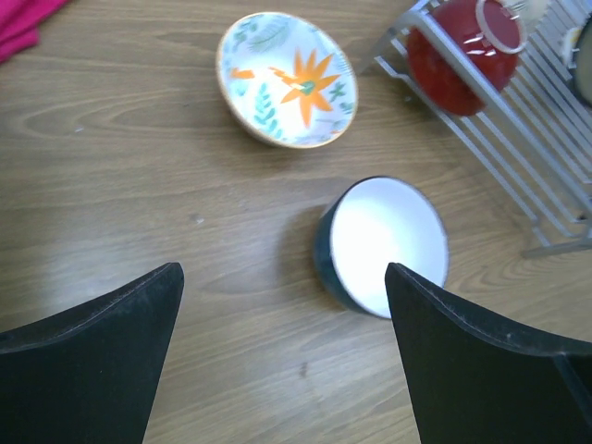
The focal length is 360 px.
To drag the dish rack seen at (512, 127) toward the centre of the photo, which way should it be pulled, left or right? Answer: Left.
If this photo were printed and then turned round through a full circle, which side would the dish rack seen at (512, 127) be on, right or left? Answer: Right.
